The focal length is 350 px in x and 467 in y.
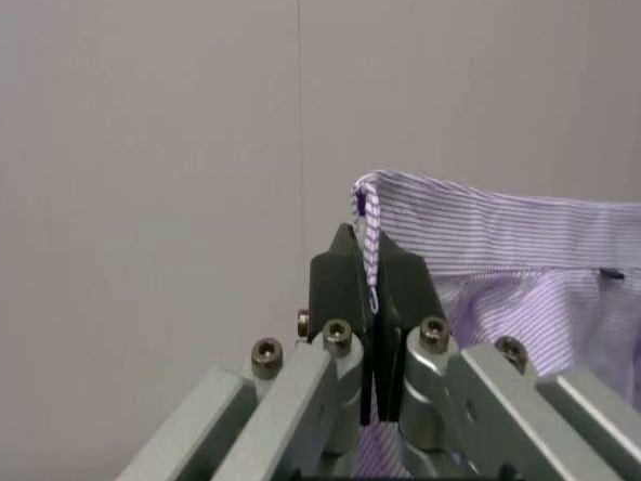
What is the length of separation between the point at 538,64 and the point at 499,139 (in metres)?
0.093

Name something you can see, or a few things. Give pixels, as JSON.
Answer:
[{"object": "shirt", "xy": [524, 258]}]

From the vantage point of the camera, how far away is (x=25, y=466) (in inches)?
19.08

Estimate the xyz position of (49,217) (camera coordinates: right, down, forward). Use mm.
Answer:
(-349, -22, 454)

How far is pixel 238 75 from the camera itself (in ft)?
1.419

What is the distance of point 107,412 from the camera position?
48.2cm

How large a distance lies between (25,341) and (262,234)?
0.337 m

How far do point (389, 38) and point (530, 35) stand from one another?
0.205 meters

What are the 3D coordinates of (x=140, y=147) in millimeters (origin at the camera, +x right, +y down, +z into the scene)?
(-231, -89, 453)

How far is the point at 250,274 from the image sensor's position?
0.439m

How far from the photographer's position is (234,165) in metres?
0.432

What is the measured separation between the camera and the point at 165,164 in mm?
448

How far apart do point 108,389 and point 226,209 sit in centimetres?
25.4

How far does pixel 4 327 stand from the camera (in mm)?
458

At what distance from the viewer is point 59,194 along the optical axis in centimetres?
45.5
